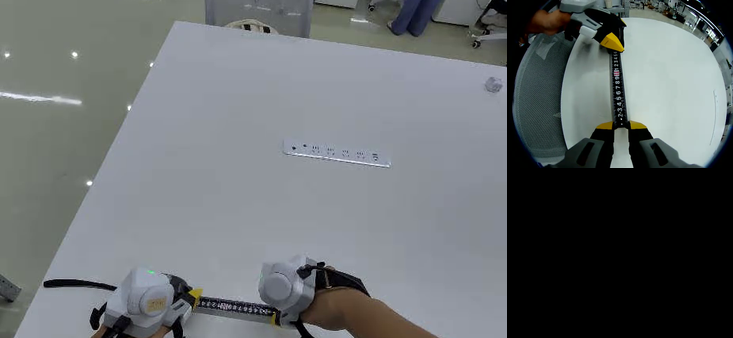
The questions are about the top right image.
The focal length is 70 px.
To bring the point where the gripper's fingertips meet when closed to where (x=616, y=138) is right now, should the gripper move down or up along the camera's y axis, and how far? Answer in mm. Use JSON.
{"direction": "down", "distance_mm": 40}

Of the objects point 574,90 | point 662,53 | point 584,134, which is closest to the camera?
point 584,134

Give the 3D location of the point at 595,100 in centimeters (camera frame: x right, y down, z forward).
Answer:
(-5.5, 2.8, 14.4)

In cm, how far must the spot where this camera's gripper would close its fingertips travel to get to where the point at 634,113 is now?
2.3

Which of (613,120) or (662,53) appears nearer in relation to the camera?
(613,120)

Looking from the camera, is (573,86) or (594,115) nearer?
(594,115)

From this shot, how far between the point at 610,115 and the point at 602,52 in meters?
0.162

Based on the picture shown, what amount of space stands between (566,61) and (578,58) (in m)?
0.072

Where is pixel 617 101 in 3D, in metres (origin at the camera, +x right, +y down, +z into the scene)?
(-0.007, 0.026, 0.126)

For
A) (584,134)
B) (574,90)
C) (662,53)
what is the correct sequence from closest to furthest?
(584,134) → (574,90) → (662,53)

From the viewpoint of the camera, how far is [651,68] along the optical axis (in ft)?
0.530

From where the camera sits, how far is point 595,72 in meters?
0.164

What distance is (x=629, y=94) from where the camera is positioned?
146 millimetres

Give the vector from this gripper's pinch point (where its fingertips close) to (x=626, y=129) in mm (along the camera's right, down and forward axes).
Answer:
(4, 20, -1)

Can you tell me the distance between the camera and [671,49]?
0.599ft

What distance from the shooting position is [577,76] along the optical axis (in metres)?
0.163

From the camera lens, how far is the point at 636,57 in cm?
17.2

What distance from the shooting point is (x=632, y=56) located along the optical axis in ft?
0.569

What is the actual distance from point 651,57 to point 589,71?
0.161 metres

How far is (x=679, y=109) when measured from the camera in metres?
0.128

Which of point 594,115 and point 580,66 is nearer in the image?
point 594,115

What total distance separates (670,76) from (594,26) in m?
0.204

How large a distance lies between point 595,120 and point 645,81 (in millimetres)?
130

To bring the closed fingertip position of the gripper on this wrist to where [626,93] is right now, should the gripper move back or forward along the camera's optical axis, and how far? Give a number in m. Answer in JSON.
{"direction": "forward", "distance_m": 0.021}

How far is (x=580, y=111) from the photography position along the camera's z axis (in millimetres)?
137

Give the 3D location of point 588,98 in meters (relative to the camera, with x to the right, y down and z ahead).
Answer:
(-0.072, 0.026, 0.145)

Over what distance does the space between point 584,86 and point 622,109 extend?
0.101m
